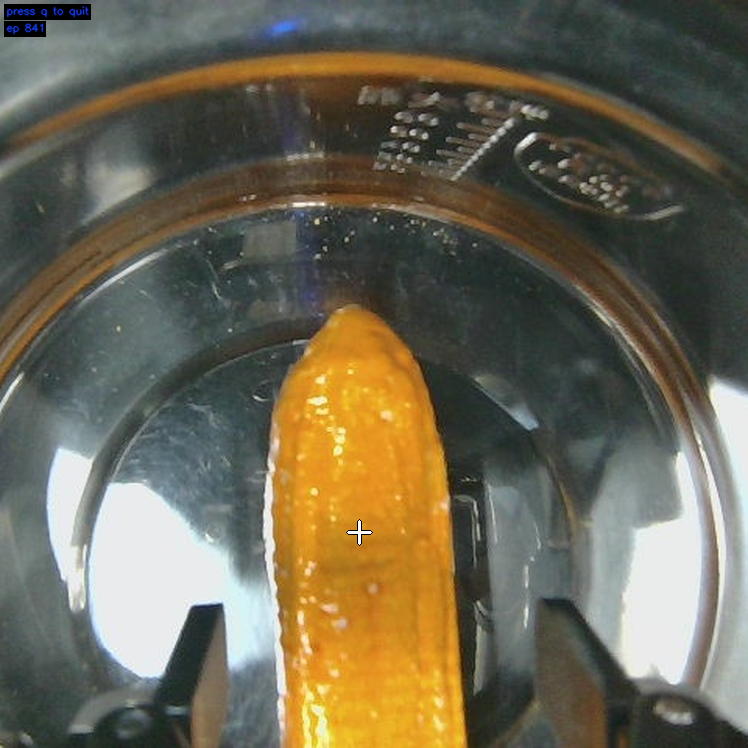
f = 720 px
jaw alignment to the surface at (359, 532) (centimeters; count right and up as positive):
(-0.5, +2.9)
